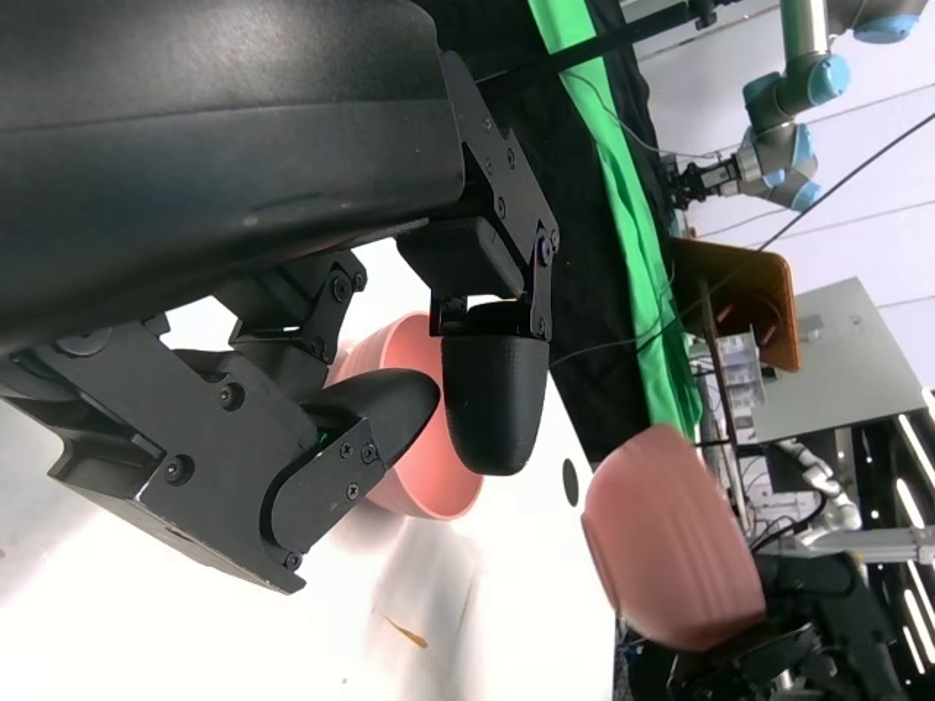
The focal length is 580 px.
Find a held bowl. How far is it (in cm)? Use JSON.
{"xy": [665, 542], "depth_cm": 26.8}
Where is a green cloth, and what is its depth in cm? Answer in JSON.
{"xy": [615, 174], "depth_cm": 98.0}
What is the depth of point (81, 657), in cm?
19.0
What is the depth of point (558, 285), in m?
1.040
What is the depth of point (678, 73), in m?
2.393
